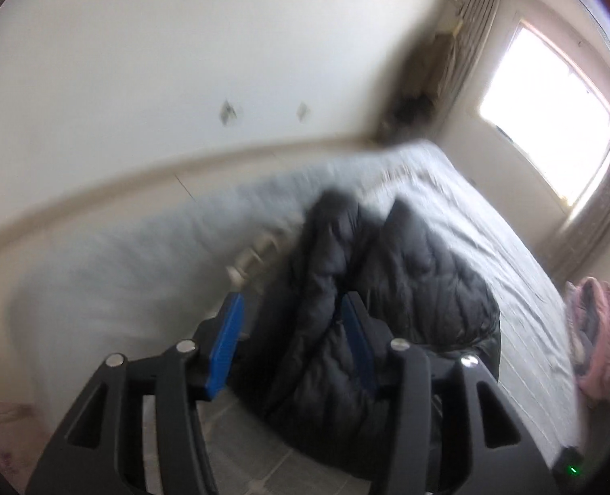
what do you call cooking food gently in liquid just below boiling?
simmering
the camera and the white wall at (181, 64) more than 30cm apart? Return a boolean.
True
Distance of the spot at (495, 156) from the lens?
About 176.0cm
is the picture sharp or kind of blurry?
it's pretty blurry and hazy, with the window blown out to white.
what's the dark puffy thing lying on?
it's lying on a bed with a light grey cover.
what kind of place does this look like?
a bedroom
